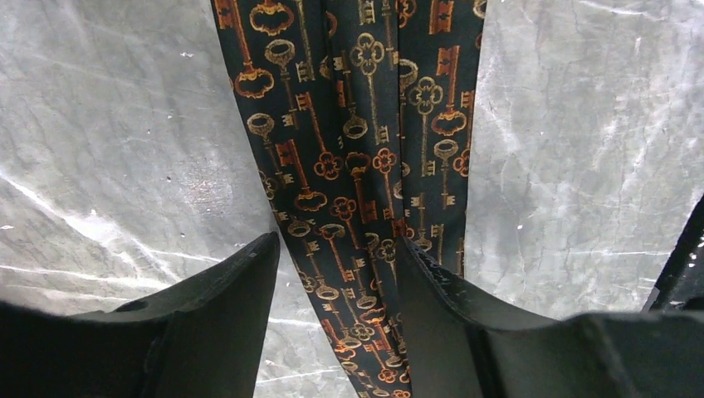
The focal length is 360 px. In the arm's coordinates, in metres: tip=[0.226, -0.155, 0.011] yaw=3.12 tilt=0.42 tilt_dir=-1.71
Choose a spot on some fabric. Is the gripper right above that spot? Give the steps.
Fabric: at (353, 70)
Going straight down, the gripper lands at: (336, 243)
Error right in the image ≈ 0.006 m
Error up in the image ≈ 0.068 m
Image right, in the arm's axes = (cos(yaw), sin(yaw)) = (cos(3.12), sin(3.12)) = (-1.000, 0.022)
Image up, in the arm's axes = (-sin(yaw), cos(yaw)) = (-0.022, -1.000)
Move = error right × image right + error up × image up = 0.006 × (-1.000, 0.022) + 0.068 × (-0.022, -1.000) = (-0.007, -0.068) m
Target = tip + move = (0.226, -0.155) + (-0.007, -0.068) = (0.219, -0.223) m
Length of the move = √((-0.007)² + (-0.068)²) = 0.068 m
Lined up (within 0.02 m)? 0.068 ≥ 0.02, so no
